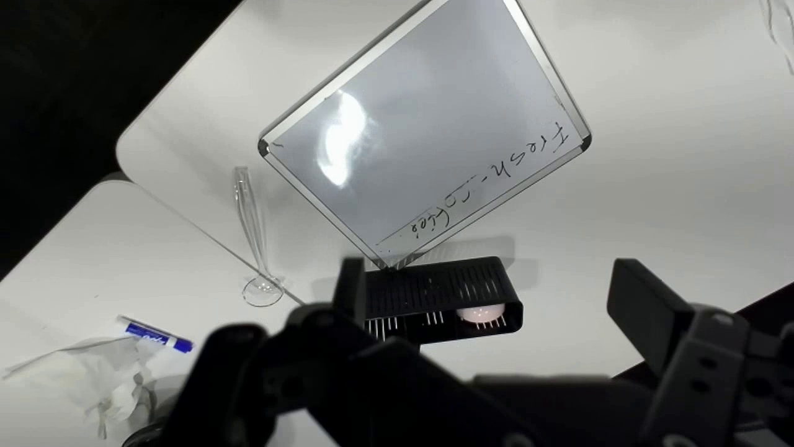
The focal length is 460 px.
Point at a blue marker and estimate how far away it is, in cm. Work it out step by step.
Location: (136, 328)
Opposite edges: (124, 324), (191, 348)
Size in the image = √((191 - 124)² + (348 - 324)²) = 71 px
True size ≈ 11.1 cm
Distance = focal length · true size / size in the image = 460 · 11.1 / 71 = 71.9 cm
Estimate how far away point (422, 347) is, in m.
0.828
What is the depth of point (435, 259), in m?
0.720
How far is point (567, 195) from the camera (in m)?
0.673
